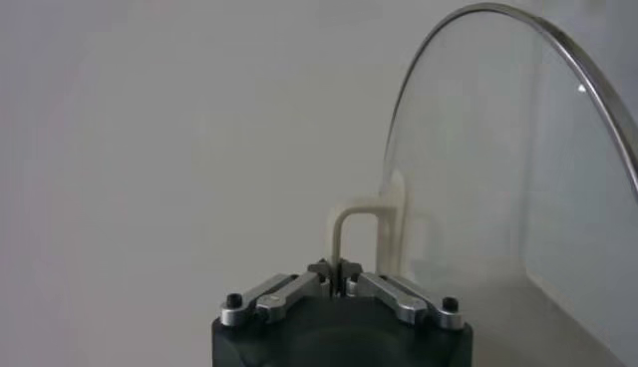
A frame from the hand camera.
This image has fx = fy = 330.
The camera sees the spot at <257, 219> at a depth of 0.693 m.
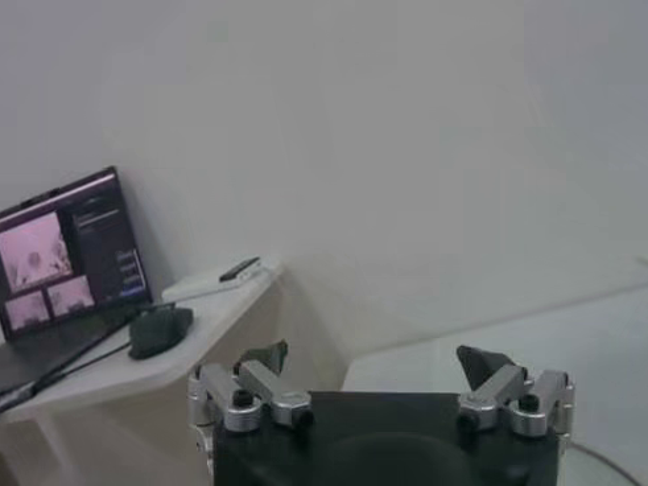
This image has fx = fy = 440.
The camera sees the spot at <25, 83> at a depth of 0.825 m.
